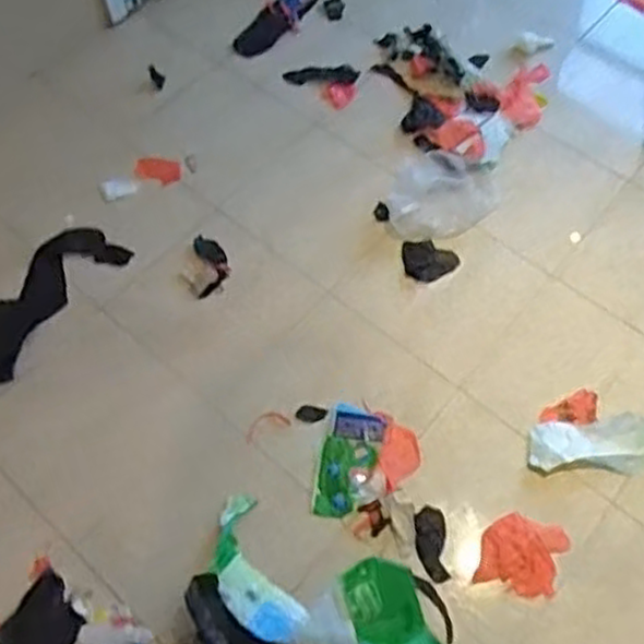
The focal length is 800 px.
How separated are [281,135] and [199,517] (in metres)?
0.764

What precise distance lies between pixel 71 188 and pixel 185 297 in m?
0.349

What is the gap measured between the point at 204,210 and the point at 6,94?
0.463 meters

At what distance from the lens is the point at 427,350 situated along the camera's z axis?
1.395m

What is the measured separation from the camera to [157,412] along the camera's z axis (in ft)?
4.461

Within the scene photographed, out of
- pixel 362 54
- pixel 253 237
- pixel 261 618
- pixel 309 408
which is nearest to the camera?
pixel 261 618

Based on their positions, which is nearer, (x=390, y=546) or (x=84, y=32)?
(x=390, y=546)

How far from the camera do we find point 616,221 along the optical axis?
1.451 m

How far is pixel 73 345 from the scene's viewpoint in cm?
140.4

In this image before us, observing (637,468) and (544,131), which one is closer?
(637,468)

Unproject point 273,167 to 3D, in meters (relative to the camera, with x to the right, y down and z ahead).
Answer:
(-0.097, -0.311, 1.571)

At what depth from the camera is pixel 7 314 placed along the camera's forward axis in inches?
54.88

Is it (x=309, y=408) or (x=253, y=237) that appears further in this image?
(x=253, y=237)

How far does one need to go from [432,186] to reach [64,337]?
723 mm

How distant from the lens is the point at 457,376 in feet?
4.485

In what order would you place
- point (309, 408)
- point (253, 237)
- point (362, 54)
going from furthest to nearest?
1. point (362, 54)
2. point (253, 237)
3. point (309, 408)

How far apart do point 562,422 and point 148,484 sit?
0.666 meters

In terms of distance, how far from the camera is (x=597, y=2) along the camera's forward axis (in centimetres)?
166.9

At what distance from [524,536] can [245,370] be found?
1.703ft

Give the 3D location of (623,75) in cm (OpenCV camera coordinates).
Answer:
(64.3, -52.3, 162.2)

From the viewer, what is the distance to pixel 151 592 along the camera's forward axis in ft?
4.011

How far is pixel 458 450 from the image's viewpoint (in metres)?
1.308

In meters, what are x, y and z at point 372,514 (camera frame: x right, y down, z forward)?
(0.079, 0.288, 1.263)
